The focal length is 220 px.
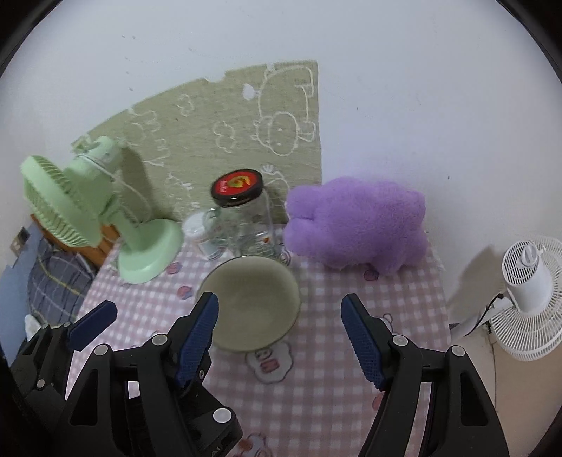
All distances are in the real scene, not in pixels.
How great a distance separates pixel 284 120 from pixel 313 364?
32.9 centimetres

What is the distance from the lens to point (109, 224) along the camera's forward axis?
313 millimetres

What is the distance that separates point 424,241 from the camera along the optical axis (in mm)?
280

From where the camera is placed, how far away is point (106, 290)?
35.2 cm

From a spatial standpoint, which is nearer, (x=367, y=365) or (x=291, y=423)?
(x=367, y=365)

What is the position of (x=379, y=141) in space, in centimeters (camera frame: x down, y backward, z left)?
(-14.6, -26.8, -14.7)

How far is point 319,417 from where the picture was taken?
189 millimetres

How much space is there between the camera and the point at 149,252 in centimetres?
38.2

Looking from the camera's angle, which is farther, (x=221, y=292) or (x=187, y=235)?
(x=187, y=235)

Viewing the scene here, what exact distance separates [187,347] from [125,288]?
0.395m

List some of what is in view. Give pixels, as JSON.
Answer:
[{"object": "white fan", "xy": [530, 290]}]

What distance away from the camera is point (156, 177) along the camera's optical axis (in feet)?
1.255

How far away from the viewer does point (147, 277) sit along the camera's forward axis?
0.358 m

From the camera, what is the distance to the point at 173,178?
380mm

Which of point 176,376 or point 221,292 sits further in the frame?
point 221,292

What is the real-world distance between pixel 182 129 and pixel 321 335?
14.92 inches

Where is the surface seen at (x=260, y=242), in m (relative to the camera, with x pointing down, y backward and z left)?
(0.002, -0.310, 0.026)

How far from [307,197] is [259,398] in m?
0.288
